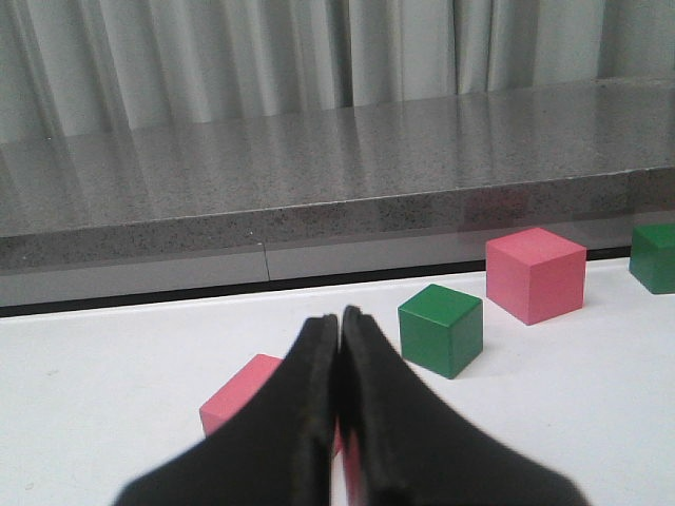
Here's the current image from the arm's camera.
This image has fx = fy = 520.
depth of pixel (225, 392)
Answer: 32.4 centimeters
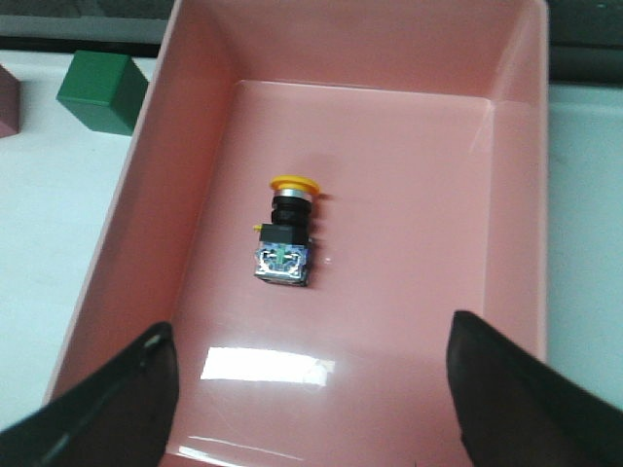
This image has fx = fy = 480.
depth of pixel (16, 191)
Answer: 41.1 centimeters
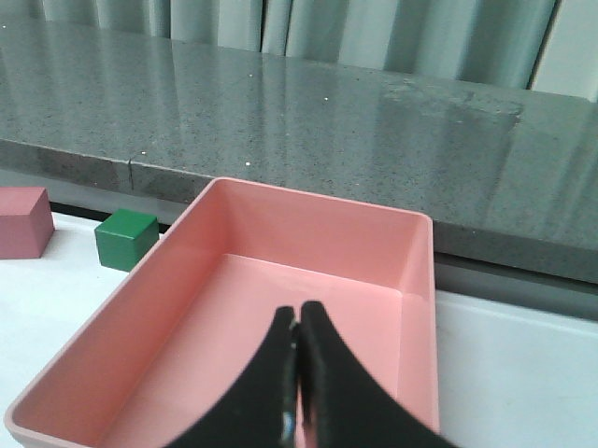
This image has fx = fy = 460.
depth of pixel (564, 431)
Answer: 39.2 centimeters
